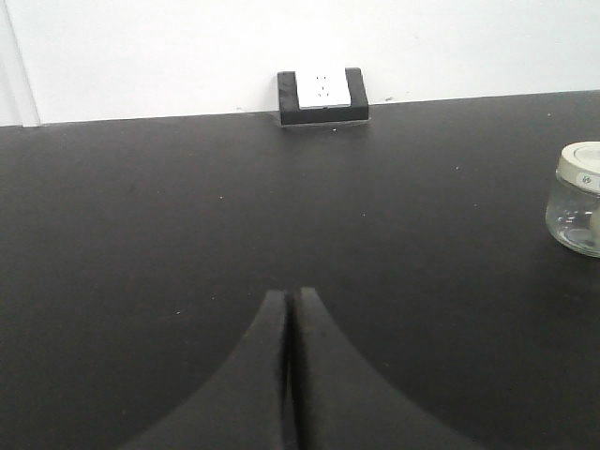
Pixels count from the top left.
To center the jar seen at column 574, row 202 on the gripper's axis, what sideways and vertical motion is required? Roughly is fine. Right by 24 cm; down by 7 cm
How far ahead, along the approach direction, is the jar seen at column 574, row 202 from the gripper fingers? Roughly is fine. Approx. 25 cm
